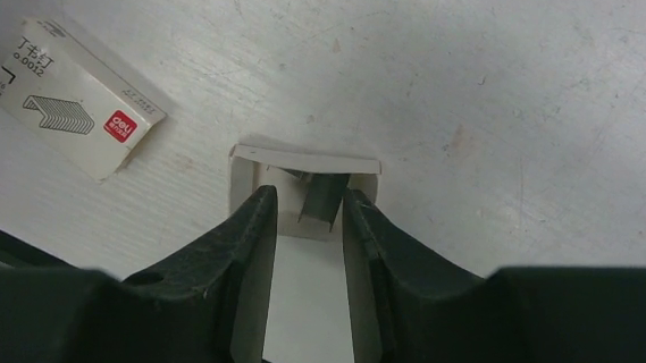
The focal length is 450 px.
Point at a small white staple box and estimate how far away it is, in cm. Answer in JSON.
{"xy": [51, 84], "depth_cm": 14.4}
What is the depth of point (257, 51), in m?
0.153
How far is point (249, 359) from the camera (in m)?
0.091
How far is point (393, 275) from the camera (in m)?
0.075
